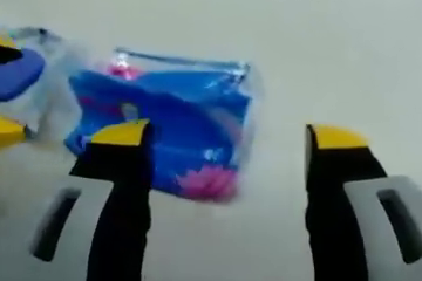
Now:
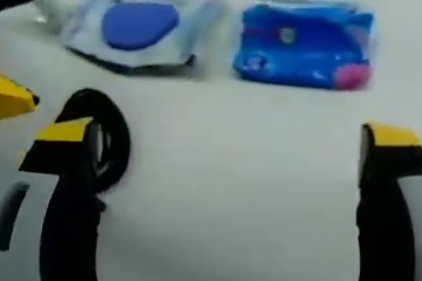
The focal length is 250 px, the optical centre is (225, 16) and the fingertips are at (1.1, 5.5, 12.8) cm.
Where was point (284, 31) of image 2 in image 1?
[125, 106]
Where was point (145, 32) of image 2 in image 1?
[11, 82]
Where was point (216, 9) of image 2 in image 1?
[73, 63]
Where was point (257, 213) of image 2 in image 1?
out of view
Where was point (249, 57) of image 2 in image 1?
[82, 136]
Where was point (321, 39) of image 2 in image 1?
[175, 121]
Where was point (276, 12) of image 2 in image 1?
[111, 81]
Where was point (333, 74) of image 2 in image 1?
[182, 180]
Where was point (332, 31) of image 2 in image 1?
[188, 112]
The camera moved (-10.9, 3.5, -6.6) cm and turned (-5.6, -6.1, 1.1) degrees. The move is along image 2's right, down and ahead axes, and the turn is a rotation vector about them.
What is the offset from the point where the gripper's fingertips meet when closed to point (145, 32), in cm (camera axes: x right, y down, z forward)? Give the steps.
In image 1: (11, 82)
Lens distortion: too large to triangulate
Depth by eye ≈ 27.6 cm
Right of the camera ≈ -9.1 cm
Down from the camera ≈ 1.8 cm
From the fingertips = (right, down, depth) - fingertips = (-9.1, 1.8, 27.6) - (1.1, 5.5, 12.8) = (-10.2, -3.7, 14.8) cm
Between the fingers? no
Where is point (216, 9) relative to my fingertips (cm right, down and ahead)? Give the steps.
In image 1: (73, 63)
Lens distortion: too large to triangulate
Depth by eye ≈ 27.2 cm
Right of the camera = (x - centre x) * depth / focal length = (216 - 225) * 27.2 / 250 = -1.0 cm
Down from the camera = (y - centre y) * depth / focal length = (9 - 16) * 27.2 / 250 = -0.8 cm
From the fingertips = (right, down, depth) - fingertips = (-1.0, -0.8, 27.2) - (1.1, 5.5, 12.8) = (-2.1, -6.3, 14.4) cm
Between the fingers? no
